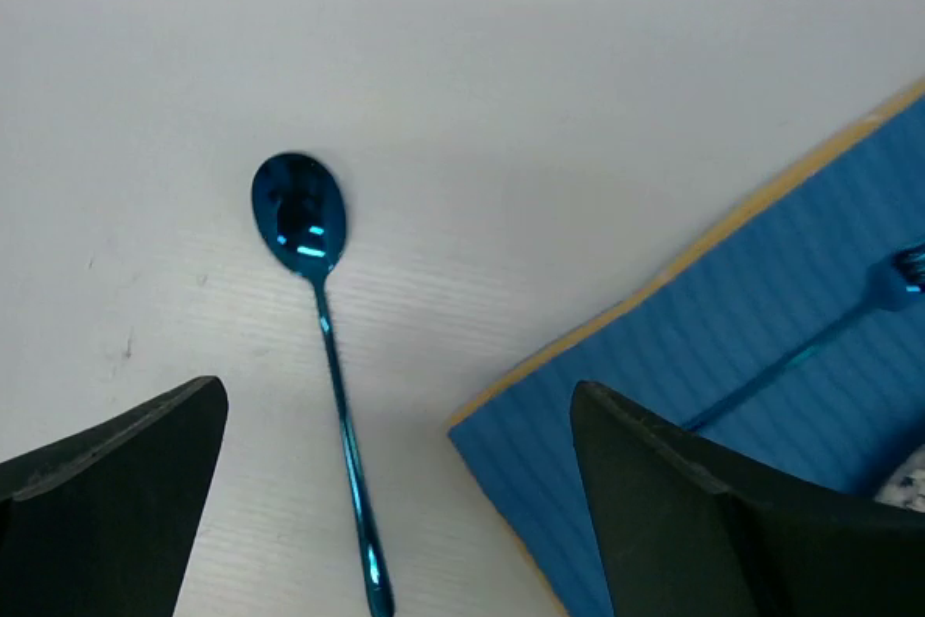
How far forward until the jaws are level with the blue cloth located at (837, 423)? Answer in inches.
Looks like 2.3 in.
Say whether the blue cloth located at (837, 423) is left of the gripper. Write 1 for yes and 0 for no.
0
